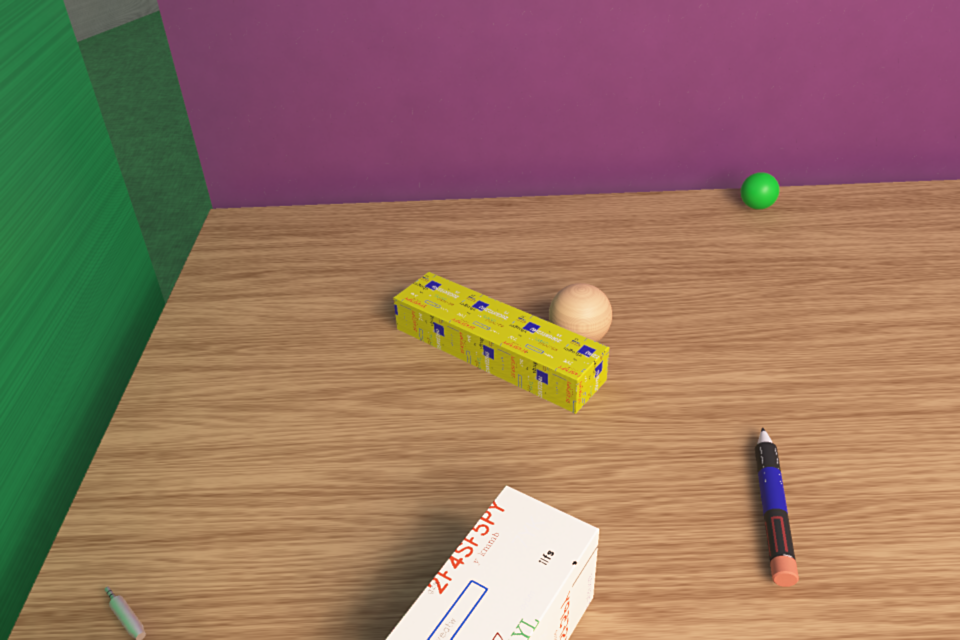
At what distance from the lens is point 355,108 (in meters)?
0.903

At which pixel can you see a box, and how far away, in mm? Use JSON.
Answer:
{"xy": [503, 341], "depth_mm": 670}

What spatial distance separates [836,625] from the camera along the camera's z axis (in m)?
0.502

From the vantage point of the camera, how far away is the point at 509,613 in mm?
437

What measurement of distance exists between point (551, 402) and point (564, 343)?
4.9cm

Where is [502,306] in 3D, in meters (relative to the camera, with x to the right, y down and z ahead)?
(0.019, -0.012, 0.707)

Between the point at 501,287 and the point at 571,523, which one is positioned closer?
the point at 571,523

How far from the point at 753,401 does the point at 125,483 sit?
0.491 metres

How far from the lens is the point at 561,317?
0.691 meters

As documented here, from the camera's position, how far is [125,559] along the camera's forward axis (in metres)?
0.558

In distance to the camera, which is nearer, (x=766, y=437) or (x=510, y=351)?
(x=766, y=437)

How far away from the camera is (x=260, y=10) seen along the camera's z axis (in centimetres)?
83.6

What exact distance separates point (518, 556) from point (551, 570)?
0.021 metres

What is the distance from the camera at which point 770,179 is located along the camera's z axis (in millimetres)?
868

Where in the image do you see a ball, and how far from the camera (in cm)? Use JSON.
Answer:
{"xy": [760, 190], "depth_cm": 86.5}

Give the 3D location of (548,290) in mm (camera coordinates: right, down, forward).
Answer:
(66, -28, 787)

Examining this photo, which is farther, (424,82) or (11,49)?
(424,82)

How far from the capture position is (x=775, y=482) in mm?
572

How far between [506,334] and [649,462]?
15.6 cm
